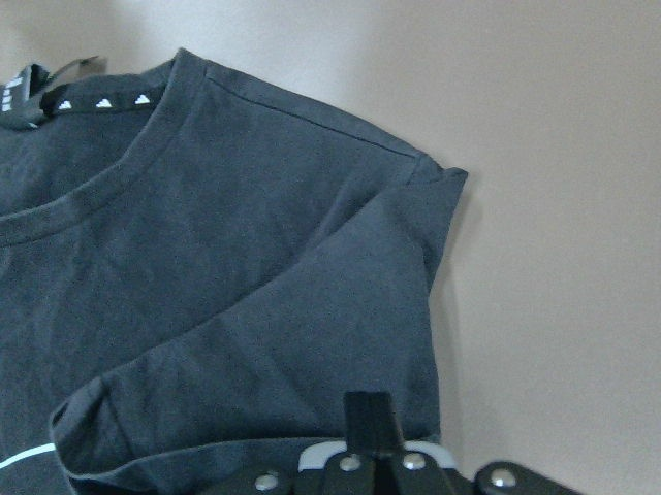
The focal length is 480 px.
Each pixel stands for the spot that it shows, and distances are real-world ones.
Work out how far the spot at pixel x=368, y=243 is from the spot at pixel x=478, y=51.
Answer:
Roughly 0.130 m in a straight line.
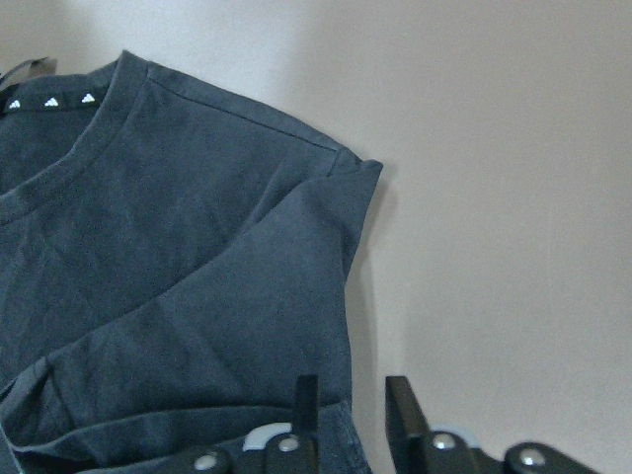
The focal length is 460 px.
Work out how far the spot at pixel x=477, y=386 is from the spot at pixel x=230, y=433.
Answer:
Roughly 0.109 m in a straight line.
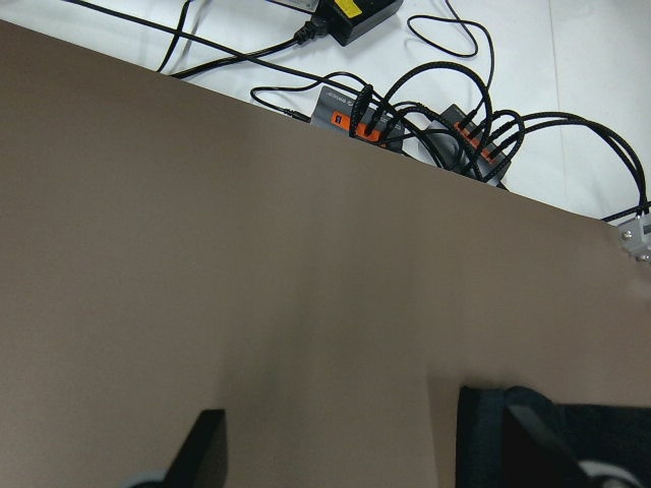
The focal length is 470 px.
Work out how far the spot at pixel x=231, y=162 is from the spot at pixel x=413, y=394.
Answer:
Roughly 0.207 m in a straight line.
